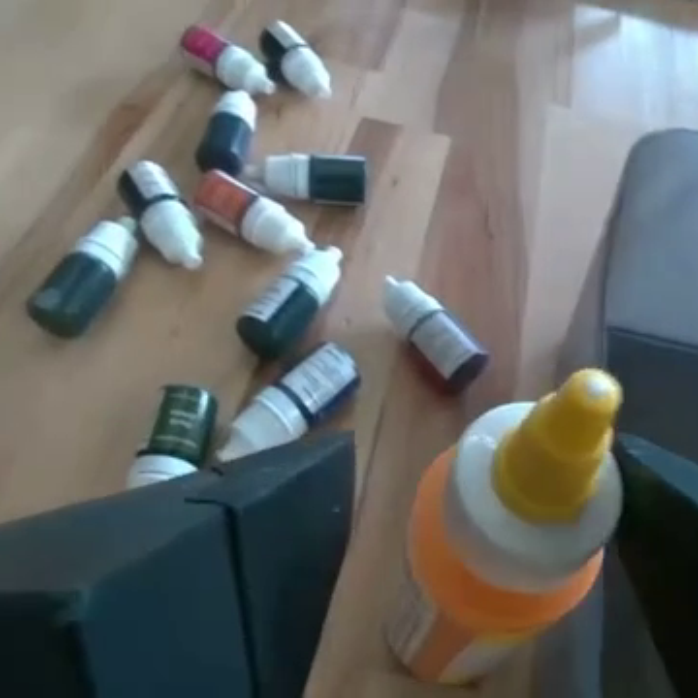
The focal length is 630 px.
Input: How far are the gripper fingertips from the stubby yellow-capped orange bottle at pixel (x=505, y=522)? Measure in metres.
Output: 0.022
